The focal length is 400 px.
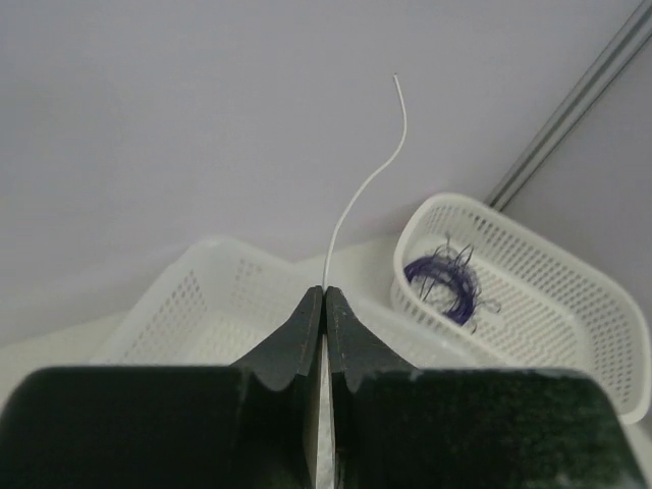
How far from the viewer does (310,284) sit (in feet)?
1.478

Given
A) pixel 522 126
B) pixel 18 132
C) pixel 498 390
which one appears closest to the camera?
pixel 498 390

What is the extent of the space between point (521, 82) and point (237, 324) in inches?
18.36

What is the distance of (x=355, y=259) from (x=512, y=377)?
56.2cm

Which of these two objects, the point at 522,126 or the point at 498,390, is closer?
the point at 498,390

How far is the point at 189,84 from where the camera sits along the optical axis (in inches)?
11.74

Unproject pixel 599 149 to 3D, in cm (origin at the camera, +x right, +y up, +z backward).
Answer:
(42.6, 15.5, -57.0)

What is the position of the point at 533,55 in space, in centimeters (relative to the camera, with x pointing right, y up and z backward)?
(25.9, 23.3, -45.3)

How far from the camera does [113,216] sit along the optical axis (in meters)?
0.370

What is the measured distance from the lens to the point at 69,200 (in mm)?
335

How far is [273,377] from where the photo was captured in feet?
0.227

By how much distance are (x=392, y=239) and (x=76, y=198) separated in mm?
440

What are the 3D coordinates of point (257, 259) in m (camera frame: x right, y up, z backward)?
(-0.065, -0.006, -0.452)

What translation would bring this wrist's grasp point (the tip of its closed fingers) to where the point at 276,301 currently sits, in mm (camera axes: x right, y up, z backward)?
(-44, -41, -335)

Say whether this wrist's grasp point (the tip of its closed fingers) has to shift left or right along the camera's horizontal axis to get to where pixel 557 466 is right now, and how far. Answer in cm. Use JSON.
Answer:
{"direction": "right", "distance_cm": 1.9}

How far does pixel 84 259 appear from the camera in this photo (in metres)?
0.398

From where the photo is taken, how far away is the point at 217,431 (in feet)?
0.099

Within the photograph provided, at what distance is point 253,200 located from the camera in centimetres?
44.1

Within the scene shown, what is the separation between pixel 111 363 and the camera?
1.138ft

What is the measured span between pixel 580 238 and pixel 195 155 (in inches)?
24.24

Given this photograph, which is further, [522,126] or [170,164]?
[522,126]

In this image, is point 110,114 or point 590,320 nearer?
point 110,114

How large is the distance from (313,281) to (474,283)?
0.294 meters

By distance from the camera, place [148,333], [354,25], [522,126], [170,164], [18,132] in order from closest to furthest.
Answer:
1. [18,132]
2. [354,25]
3. [170,164]
4. [148,333]
5. [522,126]

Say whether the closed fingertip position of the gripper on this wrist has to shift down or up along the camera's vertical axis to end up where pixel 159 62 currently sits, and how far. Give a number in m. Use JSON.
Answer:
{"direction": "up", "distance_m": 0.151}

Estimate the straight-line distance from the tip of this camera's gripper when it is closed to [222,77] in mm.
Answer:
230

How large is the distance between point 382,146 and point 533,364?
37.4cm
